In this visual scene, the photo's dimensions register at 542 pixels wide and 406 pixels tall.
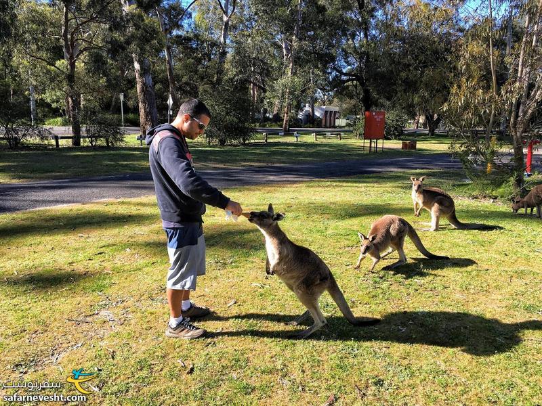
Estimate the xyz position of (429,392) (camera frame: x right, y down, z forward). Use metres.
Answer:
(1.07, 1.28, 2.76)

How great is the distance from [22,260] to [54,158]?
11546mm

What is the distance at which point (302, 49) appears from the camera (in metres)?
30.6

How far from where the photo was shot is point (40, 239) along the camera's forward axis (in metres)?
5.83

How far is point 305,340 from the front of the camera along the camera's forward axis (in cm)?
340

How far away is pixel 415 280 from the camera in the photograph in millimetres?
4590

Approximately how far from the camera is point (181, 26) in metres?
29.0

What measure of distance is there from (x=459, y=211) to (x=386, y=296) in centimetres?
453

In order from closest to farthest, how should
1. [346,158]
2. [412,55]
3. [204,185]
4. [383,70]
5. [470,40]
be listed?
1. [204,185]
2. [470,40]
3. [412,55]
4. [346,158]
5. [383,70]

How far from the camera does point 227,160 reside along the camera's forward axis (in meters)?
16.1

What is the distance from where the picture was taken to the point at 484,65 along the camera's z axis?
30.3ft

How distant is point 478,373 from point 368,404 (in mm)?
934

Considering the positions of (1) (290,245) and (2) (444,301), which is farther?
(2) (444,301)

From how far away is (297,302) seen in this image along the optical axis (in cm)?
409

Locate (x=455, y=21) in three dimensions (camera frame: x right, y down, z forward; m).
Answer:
(4.37, -4.30, 9.66)

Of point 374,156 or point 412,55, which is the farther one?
point 374,156

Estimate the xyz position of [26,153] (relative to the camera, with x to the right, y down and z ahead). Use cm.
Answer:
(-1009, -205, 1683)

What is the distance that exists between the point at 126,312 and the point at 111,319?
16cm

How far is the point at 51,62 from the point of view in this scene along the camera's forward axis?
22188mm

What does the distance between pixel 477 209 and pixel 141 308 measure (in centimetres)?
683

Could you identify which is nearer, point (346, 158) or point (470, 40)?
point (470, 40)

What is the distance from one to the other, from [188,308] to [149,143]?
1.51 meters

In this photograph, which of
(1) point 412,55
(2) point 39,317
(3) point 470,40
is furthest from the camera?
(1) point 412,55
